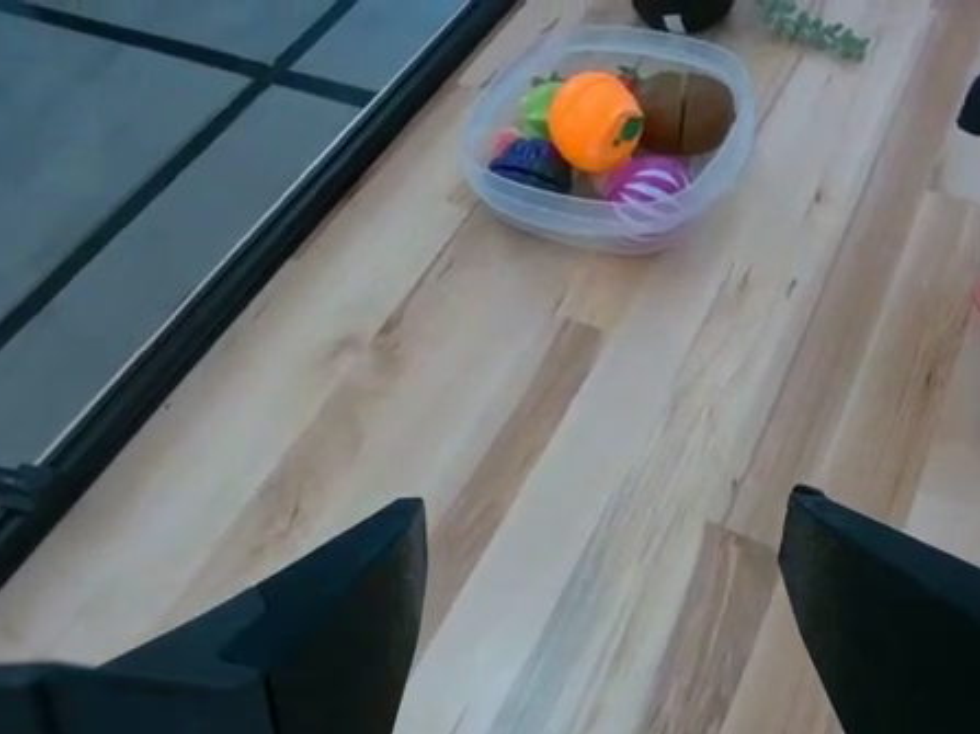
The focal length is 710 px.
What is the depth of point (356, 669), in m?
0.08
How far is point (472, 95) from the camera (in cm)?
54.6
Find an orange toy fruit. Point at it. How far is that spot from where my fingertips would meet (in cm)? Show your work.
Where the fingertips would meet: pixel (599, 526), depth ~ 11.0 cm
Orange toy fruit: pixel (597, 117), depth ~ 40.2 cm
Ahead = object depth - fingertip depth = 40.2 - 11.0 = 29.2 cm
Right of the fingertips ~ 2.6 cm
Down from the fingertips ~ -18.1 cm
Distance = sqrt(ahead**2 + right**2 + down**2) = sqrt(29.2**2 + 2.6**2 + (-18.1)**2) = 34.5 cm
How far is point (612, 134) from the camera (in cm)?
40.5
